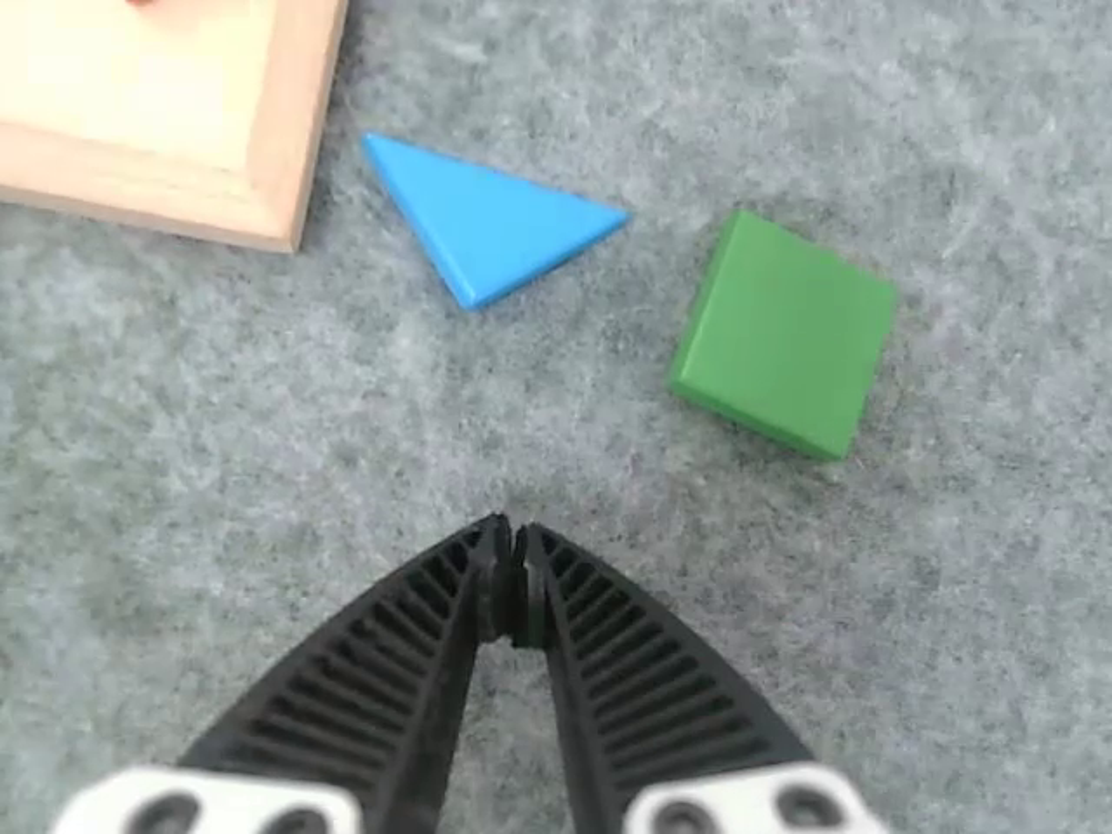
Would a coin placed midway between the blue triangle and the green square be on the right of the green square in the photo?
=> No.
Which is horizontally closer to the left edge of the image, the blue triangle or the green square?
=> The blue triangle.
